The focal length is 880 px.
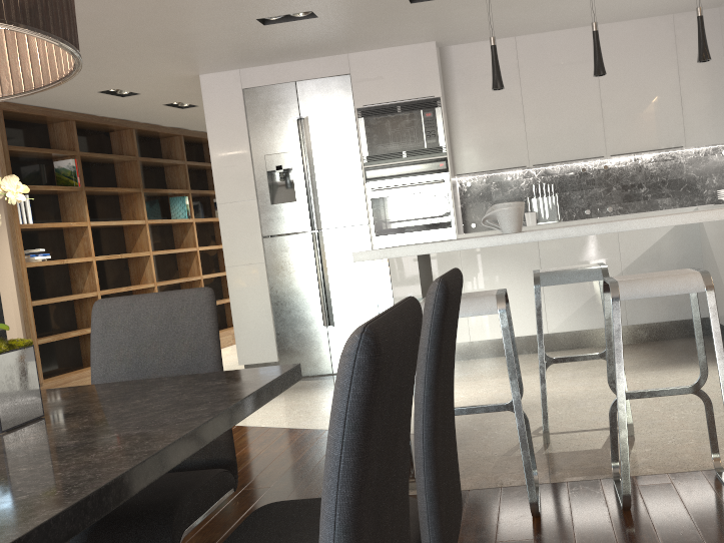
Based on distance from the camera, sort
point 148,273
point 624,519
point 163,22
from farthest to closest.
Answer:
point 148,273 > point 163,22 > point 624,519

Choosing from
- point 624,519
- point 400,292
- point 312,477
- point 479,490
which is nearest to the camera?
point 624,519

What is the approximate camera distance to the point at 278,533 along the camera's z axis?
5.72ft

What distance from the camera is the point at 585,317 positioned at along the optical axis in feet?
22.0

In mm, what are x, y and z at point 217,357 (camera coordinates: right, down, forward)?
(-402, 241, 2508)

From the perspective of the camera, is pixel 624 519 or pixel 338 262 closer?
pixel 624 519

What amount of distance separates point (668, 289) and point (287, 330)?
458 centimetres

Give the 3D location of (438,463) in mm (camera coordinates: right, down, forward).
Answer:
(133, 335, 1524)

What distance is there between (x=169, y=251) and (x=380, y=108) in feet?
11.5

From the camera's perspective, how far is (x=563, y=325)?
6.75 meters

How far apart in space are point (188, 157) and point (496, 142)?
4.73 metres

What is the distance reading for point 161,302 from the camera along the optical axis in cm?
256

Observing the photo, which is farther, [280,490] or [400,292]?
[400,292]

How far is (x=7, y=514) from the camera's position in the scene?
3.67 ft

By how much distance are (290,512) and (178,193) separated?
8.35 meters

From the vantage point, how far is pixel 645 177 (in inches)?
281

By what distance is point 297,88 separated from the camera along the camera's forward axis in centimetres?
704

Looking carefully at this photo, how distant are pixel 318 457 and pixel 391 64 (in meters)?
3.58

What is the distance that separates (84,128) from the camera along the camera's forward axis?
879 centimetres

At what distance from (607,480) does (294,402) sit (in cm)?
305

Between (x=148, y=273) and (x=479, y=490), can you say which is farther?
(x=148, y=273)

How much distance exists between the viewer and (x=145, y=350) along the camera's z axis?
2.54 m

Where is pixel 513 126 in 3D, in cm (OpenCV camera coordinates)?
(121, -115, 699)
